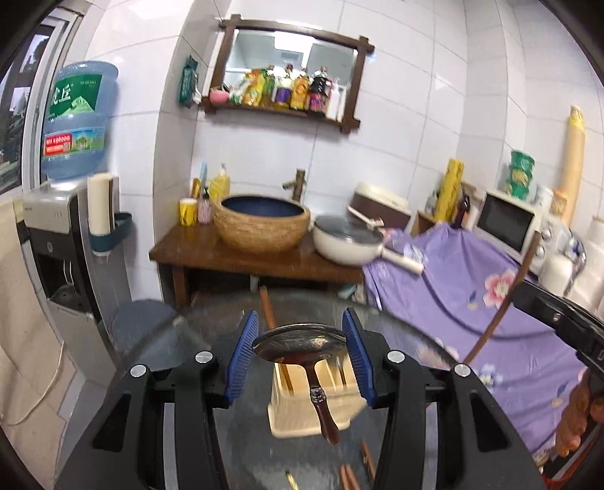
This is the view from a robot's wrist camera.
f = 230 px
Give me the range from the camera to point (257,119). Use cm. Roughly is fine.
96 cm
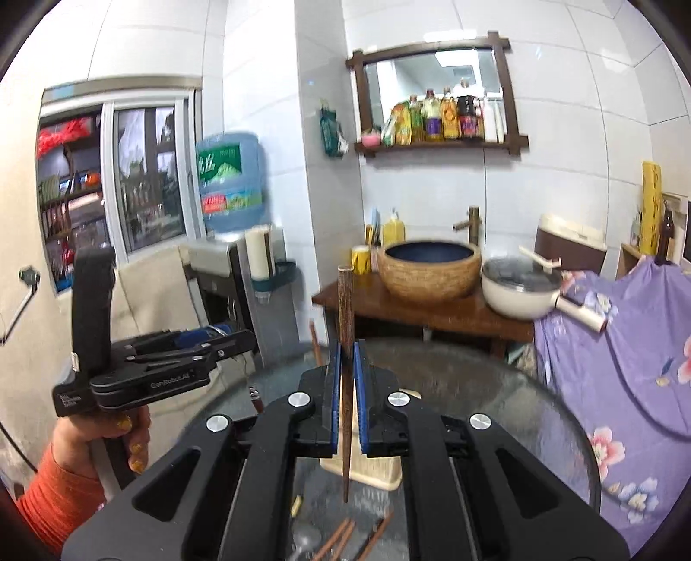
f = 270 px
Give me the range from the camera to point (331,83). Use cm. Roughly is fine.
95 cm
